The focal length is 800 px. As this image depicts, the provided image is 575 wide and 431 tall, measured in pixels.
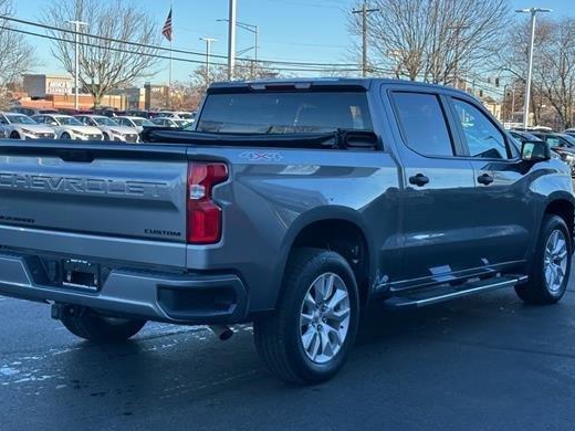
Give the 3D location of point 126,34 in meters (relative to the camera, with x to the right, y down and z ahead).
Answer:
(-12.40, -13.94, 61.60)

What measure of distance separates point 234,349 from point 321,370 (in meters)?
1.12

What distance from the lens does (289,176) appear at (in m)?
4.81

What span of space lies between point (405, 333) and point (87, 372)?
2648 millimetres

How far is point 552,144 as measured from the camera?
103 feet

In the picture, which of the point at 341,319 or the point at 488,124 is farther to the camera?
the point at 488,124

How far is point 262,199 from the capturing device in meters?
4.61

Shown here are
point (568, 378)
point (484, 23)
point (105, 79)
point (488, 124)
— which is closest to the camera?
point (568, 378)

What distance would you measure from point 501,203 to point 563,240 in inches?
58.5

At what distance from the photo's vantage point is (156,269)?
4.46m

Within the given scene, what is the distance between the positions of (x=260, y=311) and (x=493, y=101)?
53.8 m

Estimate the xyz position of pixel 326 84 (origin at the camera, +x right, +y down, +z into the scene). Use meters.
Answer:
(0.29, -0.98, 6.02)

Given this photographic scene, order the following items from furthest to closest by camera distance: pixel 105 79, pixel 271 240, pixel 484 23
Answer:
pixel 105 79
pixel 484 23
pixel 271 240

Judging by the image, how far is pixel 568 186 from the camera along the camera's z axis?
7992 millimetres

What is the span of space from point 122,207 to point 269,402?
150cm

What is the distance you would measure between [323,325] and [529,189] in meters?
2.92

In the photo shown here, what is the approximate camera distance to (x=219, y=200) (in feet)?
14.4

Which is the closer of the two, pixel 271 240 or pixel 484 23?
pixel 271 240

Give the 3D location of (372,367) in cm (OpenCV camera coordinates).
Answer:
(60, 107, 569)

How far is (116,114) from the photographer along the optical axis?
52.3 metres

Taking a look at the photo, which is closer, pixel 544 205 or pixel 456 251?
pixel 456 251

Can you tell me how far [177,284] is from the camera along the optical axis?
429cm

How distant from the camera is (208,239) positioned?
4351 mm
